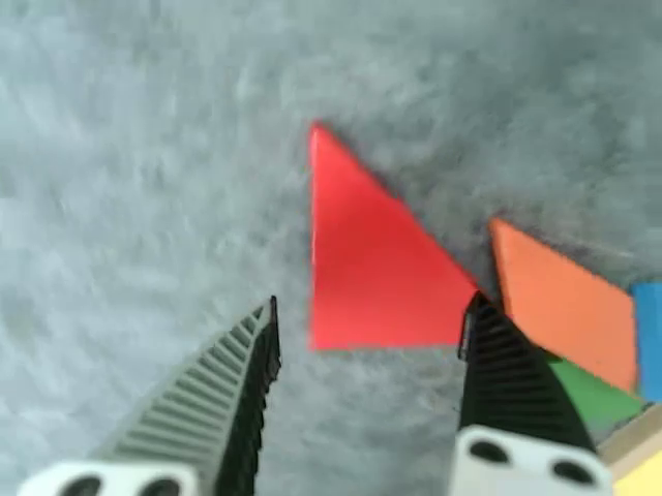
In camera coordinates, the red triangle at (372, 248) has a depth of 13.5 cm.
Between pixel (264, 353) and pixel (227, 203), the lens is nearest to pixel (264, 353).
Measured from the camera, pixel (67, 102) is 11.9 cm away.
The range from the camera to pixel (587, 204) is 13.5 cm.
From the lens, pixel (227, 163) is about 12.7 cm away.
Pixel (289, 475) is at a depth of 18.5 cm.
